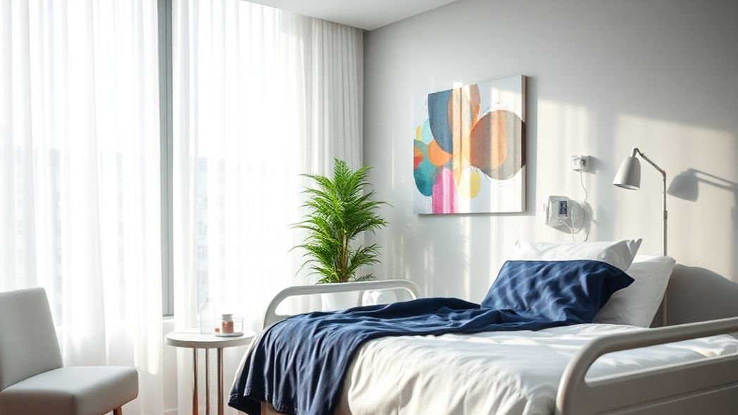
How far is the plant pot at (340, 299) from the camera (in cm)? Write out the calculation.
Edge pixels: (321, 302), (359, 299)
Physical size ≈ 23.5 cm
Size in pixels = √((359 - 321)² + (302 - 299)²) = 38 px
Focal length ≈ 720 px
Distance from the camera = focal length · physical size / size in pixels = 720 · 23.5 / 38 = 445.3 cm
